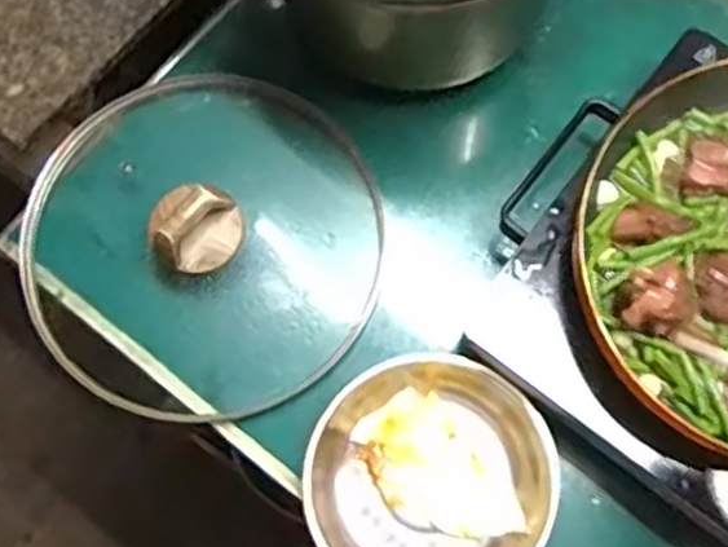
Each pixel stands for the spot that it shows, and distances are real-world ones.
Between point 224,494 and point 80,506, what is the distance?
248 mm

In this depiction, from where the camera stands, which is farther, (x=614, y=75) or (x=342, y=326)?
(x=614, y=75)

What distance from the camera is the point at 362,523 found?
2.054 ft

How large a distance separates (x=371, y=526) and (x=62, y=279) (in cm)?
31.9

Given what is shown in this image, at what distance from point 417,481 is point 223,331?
0.190 m

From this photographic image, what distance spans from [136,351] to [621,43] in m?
0.512

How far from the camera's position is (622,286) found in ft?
1.867

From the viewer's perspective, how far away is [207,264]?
649mm

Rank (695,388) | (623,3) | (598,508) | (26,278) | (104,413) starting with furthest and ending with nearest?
(104,413) → (623,3) → (26,278) → (598,508) → (695,388)

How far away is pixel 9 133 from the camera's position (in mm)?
771

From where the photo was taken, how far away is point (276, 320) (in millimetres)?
658

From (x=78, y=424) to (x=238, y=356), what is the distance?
0.914 metres

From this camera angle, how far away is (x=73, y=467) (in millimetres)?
1463

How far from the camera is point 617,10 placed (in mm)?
771

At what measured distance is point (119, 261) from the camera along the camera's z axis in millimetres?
702

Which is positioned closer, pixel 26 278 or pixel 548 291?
pixel 548 291

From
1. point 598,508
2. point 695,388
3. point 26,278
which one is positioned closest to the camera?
point 695,388

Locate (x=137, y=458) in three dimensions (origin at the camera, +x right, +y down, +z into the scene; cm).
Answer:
(-38.6, 31.7, 145.9)

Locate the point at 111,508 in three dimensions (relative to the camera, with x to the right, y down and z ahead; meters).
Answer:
(-0.429, 0.402, 1.455)

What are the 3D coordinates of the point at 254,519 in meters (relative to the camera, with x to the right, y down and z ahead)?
(-0.186, 0.417, 1.430)

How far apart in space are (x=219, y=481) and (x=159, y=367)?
84.3 cm

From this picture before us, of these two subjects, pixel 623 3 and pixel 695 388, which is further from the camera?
pixel 623 3

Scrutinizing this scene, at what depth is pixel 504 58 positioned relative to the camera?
704 millimetres
